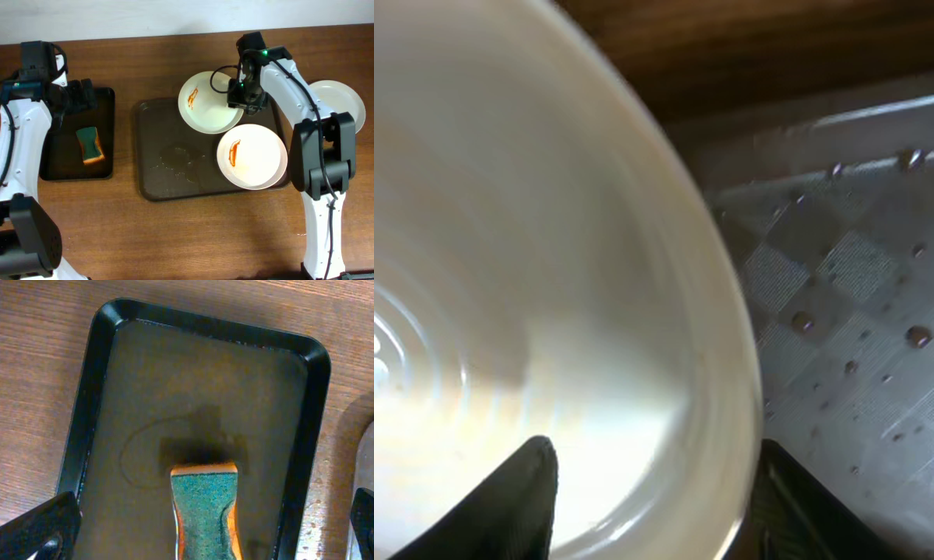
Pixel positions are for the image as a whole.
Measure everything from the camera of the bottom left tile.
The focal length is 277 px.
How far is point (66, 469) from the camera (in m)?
0.212
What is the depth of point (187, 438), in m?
0.247
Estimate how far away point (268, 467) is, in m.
0.249
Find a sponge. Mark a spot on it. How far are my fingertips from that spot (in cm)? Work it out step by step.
Where the fingertips would meet: at (214, 505), depth ≈ 9.5 cm
Sponge: at (203, 501), depth ≈ 19.8 cm
Forward = object depth − fingertip depth = 19.8 − 9.5 = 10.3 cm
Right of the fingertips ≈ -0.9 cm
Down from the fingertips ≈ 3.3 cm
Total distance = √(forward² + right² + down²) = √(10.3² + (-0.9)² + 3.3²) = 10.9 cm
